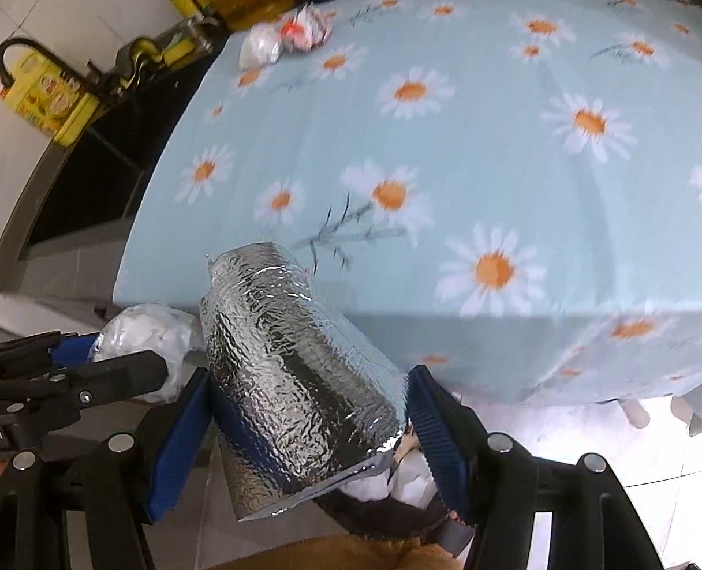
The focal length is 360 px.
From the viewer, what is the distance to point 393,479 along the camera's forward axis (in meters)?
0.50

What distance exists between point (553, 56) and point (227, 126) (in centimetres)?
30.0

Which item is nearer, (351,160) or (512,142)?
(512,142)

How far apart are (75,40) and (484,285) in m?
0.88

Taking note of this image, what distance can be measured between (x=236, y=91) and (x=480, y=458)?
1.252 ft

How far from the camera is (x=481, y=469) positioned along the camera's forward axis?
70 millimetres

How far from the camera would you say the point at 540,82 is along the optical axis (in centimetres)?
20.1

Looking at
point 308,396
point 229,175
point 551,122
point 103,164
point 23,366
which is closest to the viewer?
point 308,396

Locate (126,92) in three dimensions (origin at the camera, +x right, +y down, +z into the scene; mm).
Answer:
(-406, -366, 489)

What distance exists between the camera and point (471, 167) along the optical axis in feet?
0.64

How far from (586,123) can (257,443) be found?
0.25 metres

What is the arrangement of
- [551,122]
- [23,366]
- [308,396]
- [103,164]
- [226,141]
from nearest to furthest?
1. [308,396]
2. [23,366]
3. [551,122]
4. [226,141]
5. [103,164]

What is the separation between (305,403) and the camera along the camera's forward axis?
8.5 cm

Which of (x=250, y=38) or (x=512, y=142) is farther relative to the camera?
(x=250, y=38)

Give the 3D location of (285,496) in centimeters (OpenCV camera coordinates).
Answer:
(-1.5, 5.3, 7.7)

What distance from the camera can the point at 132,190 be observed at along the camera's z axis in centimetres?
66.3

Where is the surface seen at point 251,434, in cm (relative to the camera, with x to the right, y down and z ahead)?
(-2.6, 4.0, 8.7)

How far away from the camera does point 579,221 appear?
0.523 feet

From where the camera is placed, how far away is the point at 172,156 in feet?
1.02

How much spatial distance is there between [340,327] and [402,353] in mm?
179

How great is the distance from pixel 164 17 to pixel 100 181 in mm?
368

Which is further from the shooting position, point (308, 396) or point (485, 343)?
point (485, 343)

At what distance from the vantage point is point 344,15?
0.32m
